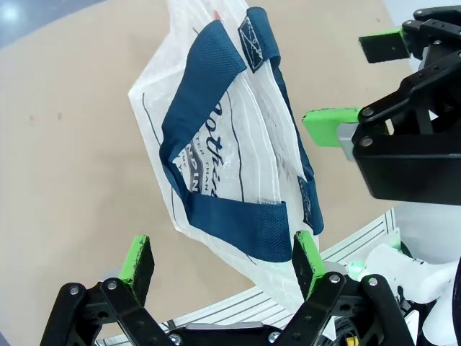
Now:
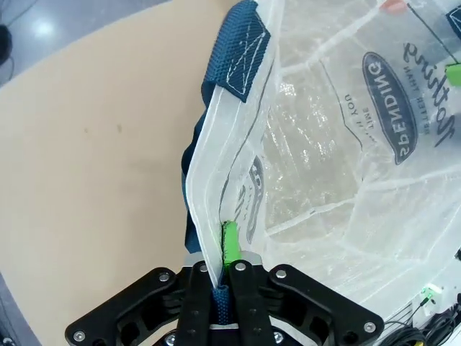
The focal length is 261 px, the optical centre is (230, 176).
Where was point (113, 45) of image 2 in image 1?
[60, 36]
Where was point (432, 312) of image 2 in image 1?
hidden
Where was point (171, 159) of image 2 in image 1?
[103, 142]
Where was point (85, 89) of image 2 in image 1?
[33, 77]
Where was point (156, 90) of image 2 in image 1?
[94, 79]
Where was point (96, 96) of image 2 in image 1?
[42, 83]
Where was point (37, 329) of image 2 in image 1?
out of view
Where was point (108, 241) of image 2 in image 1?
[48, 218]
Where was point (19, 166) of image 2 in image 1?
out of view
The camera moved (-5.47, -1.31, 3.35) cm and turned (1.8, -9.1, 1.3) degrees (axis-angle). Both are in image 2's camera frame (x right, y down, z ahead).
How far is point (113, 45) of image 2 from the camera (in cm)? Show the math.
Match in image 1: (60, 36)
Lens distortion: too large to triangulate
Estimated depth ≈ 36.9 cm
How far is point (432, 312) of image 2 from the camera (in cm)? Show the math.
Match in image 1: hidden, so can't triangulate
Estimated depth ≈ 57.0 cm
